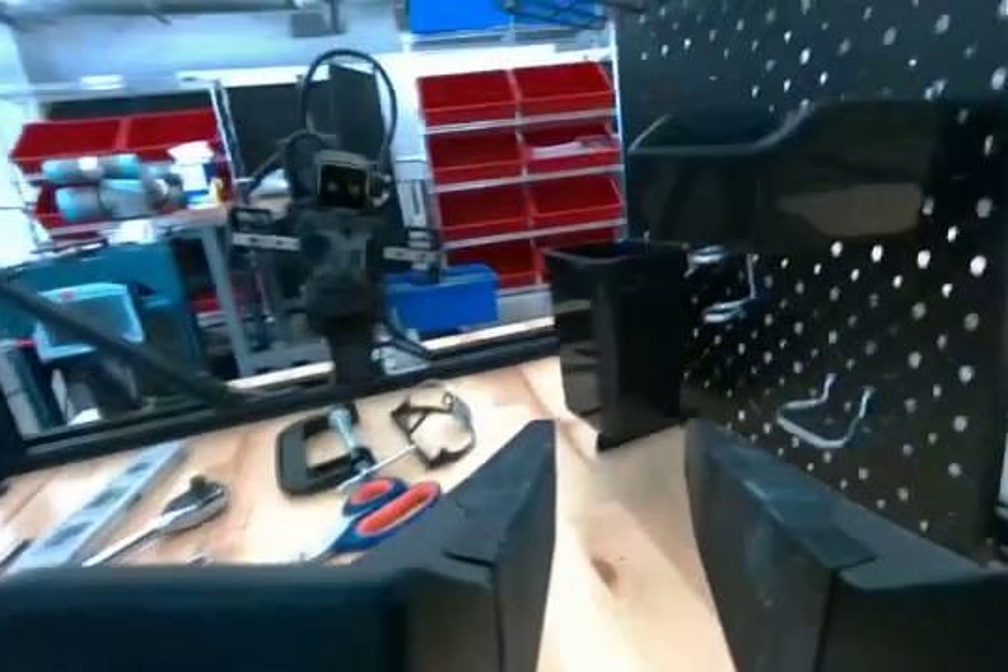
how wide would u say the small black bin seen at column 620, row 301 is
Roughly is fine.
9 centimeters.
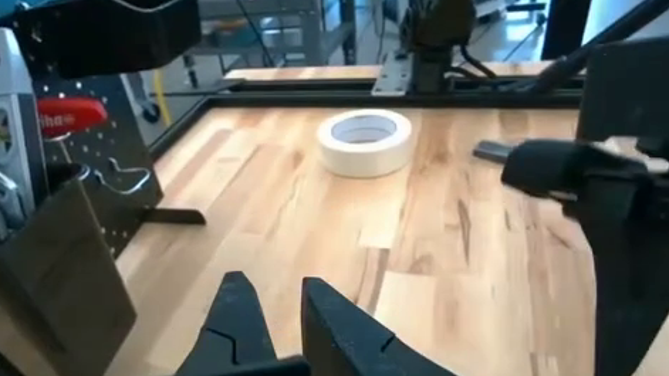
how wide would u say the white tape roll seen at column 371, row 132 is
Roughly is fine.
11 centimeters.
